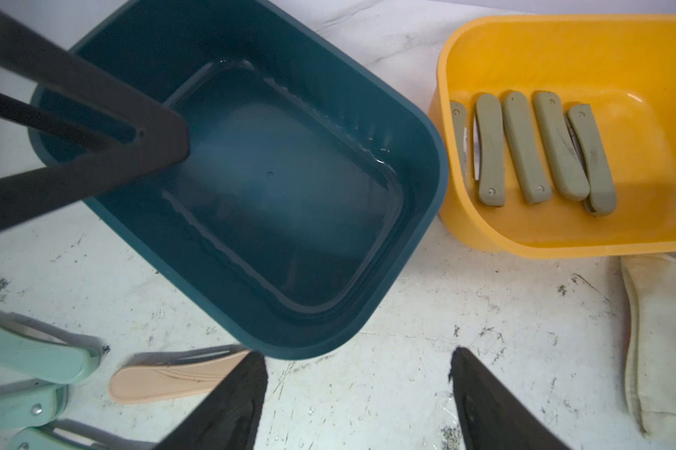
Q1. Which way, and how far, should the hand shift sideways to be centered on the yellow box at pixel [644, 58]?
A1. Right: 24.6 centimeters

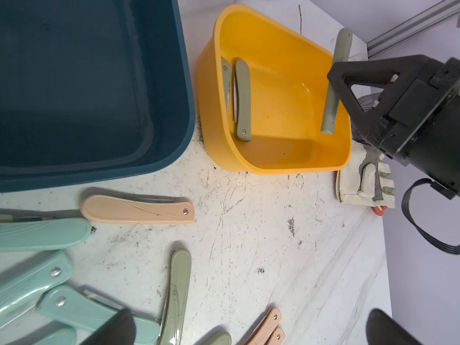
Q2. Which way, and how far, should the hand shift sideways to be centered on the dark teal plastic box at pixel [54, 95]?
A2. Left: 15.8 centimeters

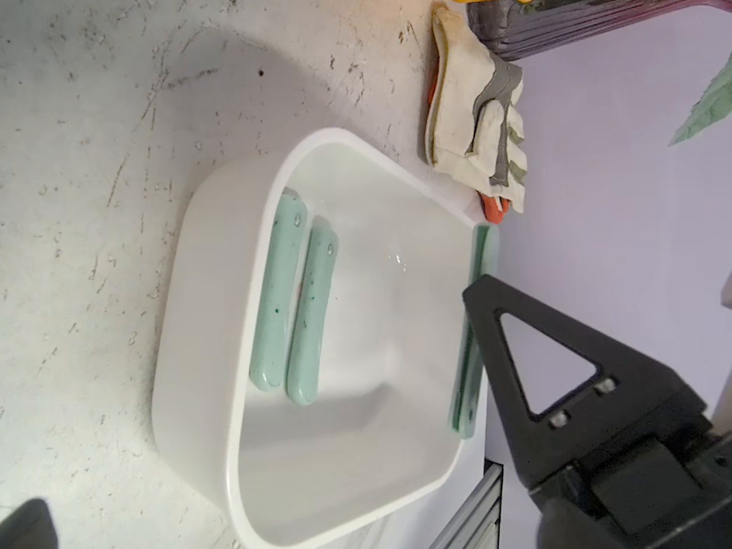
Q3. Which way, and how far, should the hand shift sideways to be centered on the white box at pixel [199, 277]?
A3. Left: 4.1 centimeters

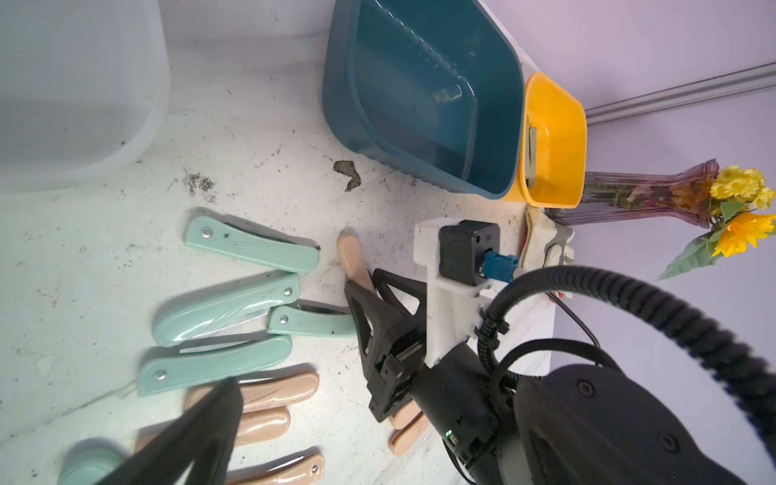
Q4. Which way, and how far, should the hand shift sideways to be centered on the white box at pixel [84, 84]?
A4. Left: 16.6 centimeters

